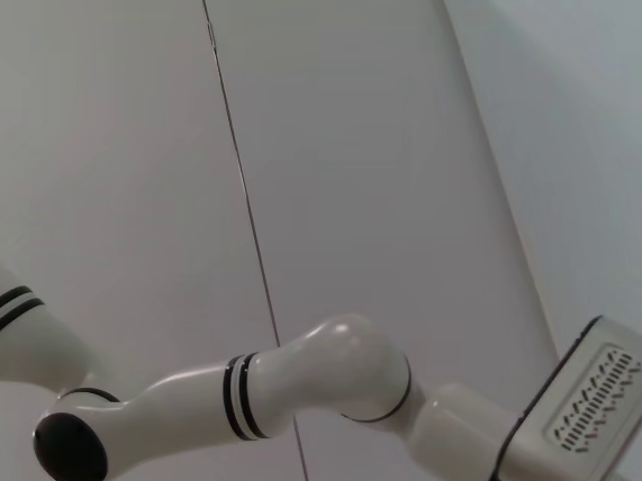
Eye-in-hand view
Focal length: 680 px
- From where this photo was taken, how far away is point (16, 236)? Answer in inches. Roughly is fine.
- Approx. 34 in
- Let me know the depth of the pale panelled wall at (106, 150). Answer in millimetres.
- Approx. 912 mm
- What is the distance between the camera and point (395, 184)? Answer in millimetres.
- Approx. 962 mm
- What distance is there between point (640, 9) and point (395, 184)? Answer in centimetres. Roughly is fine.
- Approx. 37 cm
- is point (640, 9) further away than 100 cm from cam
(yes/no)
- No
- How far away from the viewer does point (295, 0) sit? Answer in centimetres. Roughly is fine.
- Approx. 100 cm
